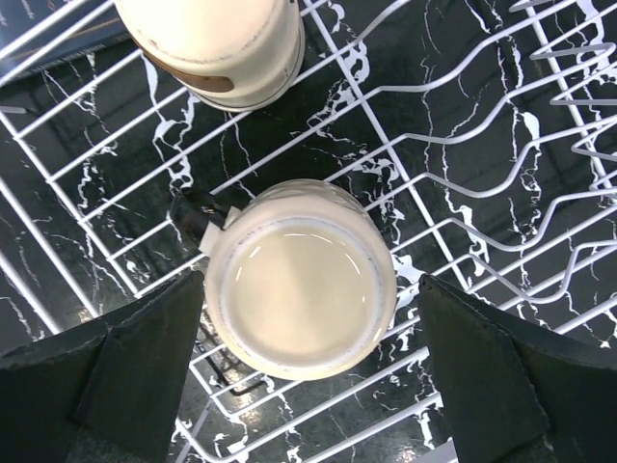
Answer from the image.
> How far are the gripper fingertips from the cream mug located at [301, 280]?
~0.5 centimeters
